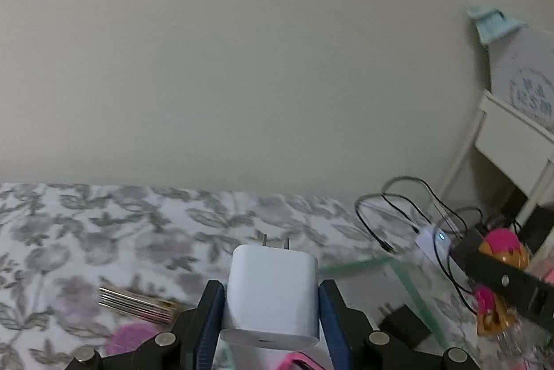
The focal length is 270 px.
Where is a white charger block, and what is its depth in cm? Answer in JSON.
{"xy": [273, 285], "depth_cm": 11.1}
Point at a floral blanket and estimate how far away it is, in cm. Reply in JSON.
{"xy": [41, 265], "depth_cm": 24.1}
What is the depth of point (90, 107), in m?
0.325
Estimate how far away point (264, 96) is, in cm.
37.1
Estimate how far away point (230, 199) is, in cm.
40.0
